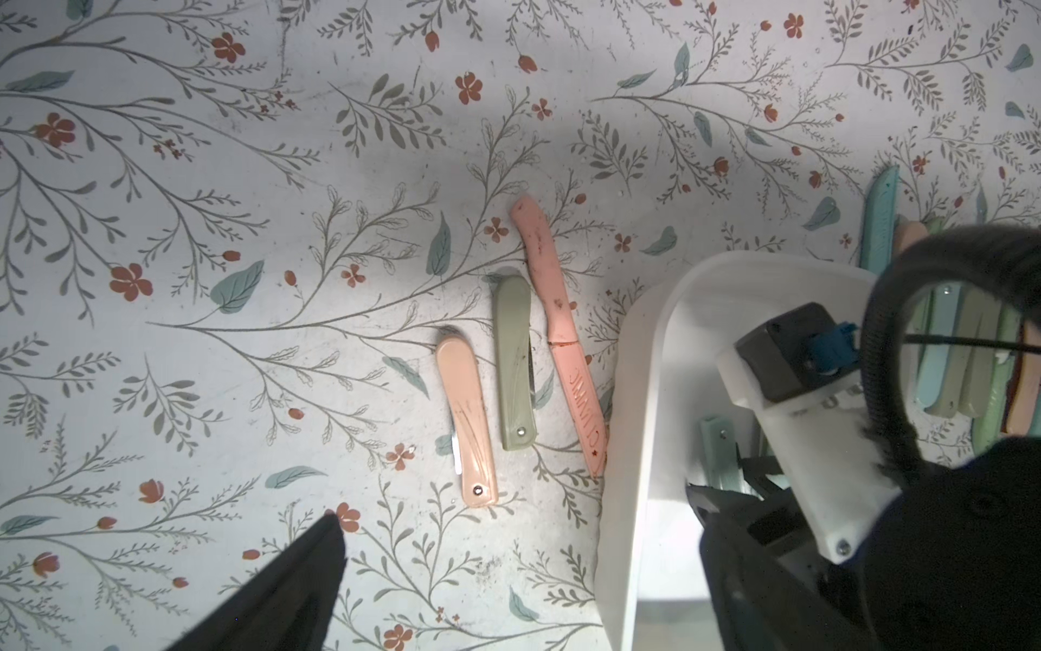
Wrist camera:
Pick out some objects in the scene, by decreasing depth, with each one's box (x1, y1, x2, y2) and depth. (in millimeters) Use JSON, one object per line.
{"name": "teal folding knife", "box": [915, 283, 961, 411], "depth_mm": 282}
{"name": "teal folding knife", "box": [859, 165, 899, 275], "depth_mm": 272}

